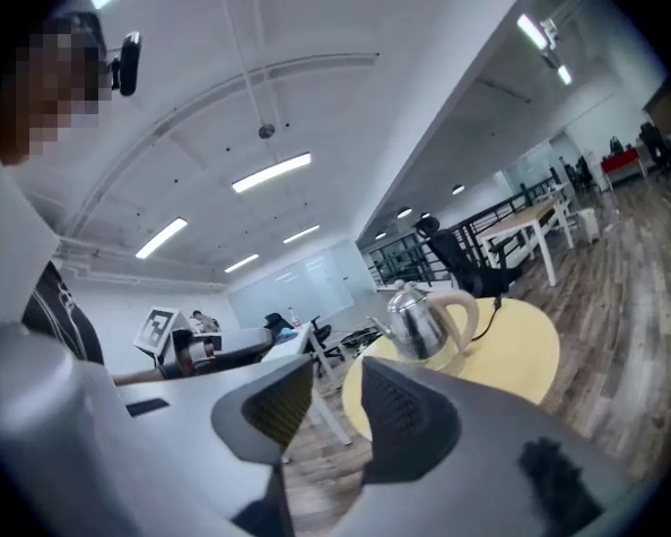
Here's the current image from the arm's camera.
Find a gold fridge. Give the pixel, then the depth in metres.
I'd need a view that shows the gold fridge, and this one doesn't.
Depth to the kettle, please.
Roughly 0.3 m.
